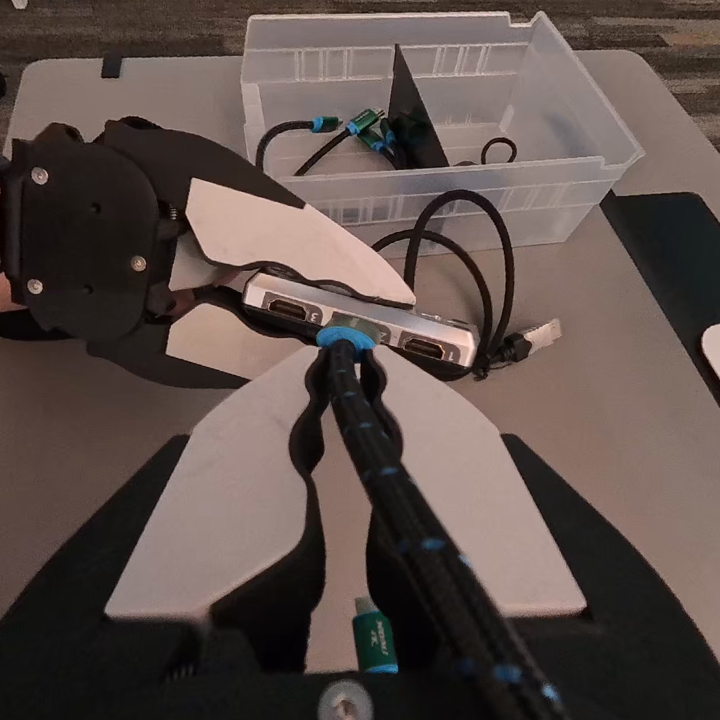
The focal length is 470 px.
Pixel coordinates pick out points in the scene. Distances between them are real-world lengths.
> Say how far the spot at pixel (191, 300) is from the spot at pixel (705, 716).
8.0 inches
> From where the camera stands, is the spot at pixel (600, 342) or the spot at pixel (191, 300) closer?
the spot at pixel (191, 300)
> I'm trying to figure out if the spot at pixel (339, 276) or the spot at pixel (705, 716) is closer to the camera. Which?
the spot at pixel (705, 716)
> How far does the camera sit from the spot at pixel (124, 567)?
2.7 inches
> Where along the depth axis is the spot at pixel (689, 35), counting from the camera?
92.2 inches
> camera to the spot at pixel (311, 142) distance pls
19.6 inches
